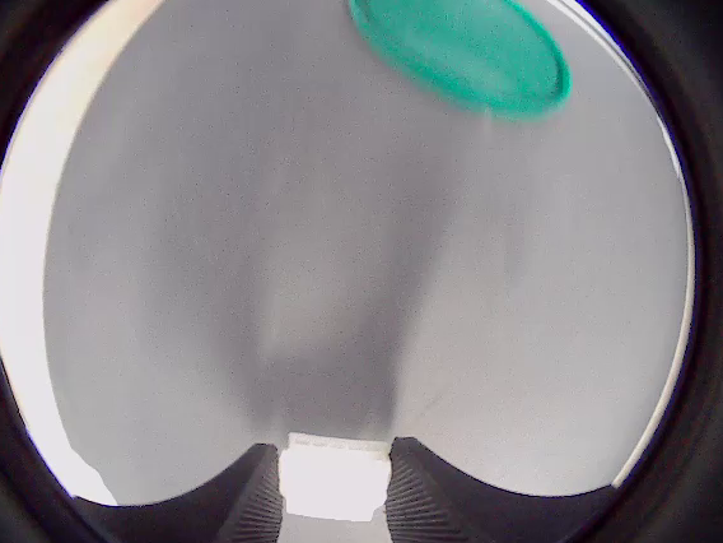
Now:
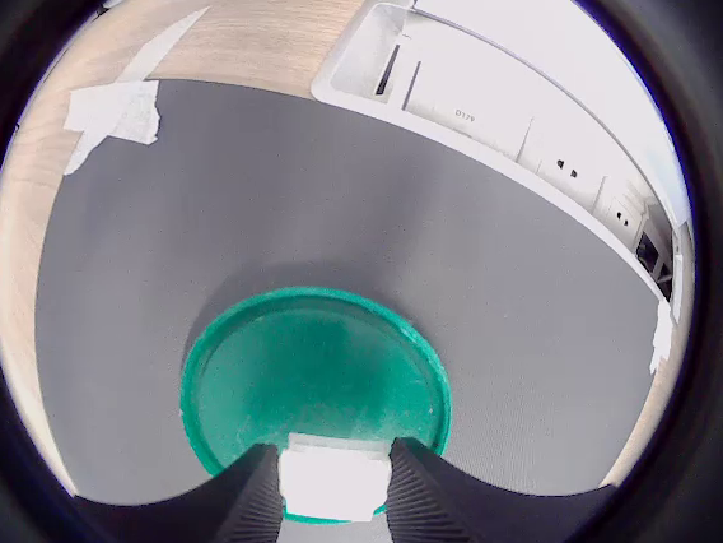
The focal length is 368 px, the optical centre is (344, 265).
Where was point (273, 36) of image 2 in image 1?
out of view
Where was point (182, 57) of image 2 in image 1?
out of view
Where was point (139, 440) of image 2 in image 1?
[269, 78]
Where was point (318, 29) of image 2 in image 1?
out of view
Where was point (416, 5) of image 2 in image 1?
out of view
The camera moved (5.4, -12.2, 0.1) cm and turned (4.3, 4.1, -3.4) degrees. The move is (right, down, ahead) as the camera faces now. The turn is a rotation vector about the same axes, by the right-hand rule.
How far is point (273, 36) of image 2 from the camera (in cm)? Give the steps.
In image 1: out of view, so can't triangulate
Depth by eye ≈ 11.6 cm
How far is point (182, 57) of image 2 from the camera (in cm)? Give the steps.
In image 1: out of view, so can't triangulate
Depth by eye ≈ 11.4 cm
